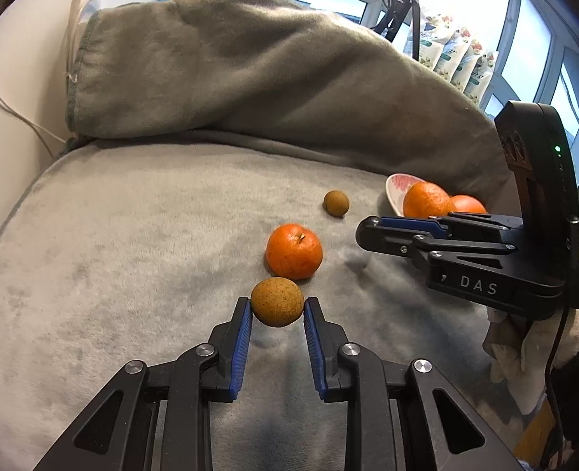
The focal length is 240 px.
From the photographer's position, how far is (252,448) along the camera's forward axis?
0.085m

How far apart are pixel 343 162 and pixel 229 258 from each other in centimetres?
23.9

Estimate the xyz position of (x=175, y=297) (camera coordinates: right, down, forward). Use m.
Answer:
(-0.071, 0.039, 0.134)

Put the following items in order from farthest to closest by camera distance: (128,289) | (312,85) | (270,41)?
(312,85)
(270,41)
(128,289)

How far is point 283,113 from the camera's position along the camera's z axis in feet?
0.882

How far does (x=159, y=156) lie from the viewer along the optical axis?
231 mm

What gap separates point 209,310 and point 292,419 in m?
0.082

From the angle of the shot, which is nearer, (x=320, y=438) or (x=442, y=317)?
(x=320, y=438)

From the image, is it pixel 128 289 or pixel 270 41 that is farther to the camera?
pixel 270 41

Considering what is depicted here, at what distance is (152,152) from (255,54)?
16.2 centimetres

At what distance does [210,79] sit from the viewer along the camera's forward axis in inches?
8.32

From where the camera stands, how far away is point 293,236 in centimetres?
16.0

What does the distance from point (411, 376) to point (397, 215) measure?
7.24 inches

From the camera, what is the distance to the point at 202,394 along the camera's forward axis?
62 millimetres

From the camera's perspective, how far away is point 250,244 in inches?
7.18

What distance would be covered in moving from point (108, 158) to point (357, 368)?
30.3cm

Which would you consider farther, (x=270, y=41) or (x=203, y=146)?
(x=203, y=146)

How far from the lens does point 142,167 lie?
0.692 feet

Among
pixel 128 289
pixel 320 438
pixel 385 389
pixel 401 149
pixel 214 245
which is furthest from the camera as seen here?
pixel 401 149

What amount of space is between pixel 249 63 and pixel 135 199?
0.607ft

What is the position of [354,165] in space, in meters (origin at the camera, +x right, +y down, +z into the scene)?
(0.098, -0.106, 0.341)

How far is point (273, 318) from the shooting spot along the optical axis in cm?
10.8

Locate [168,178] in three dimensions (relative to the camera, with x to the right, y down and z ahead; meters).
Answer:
(-0.118, -0.057, 0.209)
